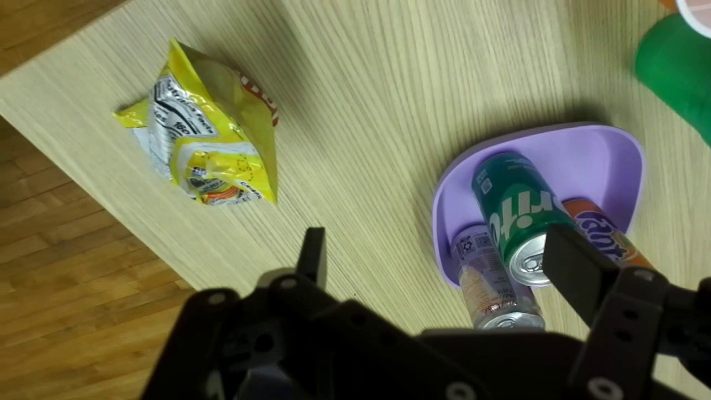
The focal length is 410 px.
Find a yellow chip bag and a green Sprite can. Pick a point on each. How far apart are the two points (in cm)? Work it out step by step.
Yellow chip bag: at (217, 133), depth ≈ 24.6 cm
Green Sprite can: at (510, 205), depth ≈ 30.6 cm
Gap across the image ≈ 20.4 cm
Depth gap = 30.6 − 24.6 = 6.0 cm
Straight-line distance = √(gap across the image² + depth gap²) = √(20.4² + 6.0²) = 21.3 cm
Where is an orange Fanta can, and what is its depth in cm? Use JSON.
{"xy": [600, 230], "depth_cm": 34.9}
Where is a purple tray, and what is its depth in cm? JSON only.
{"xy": [597, 160], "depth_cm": 35.9}
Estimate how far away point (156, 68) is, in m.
0.306
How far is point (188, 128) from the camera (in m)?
0.246
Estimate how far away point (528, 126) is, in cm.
34.1
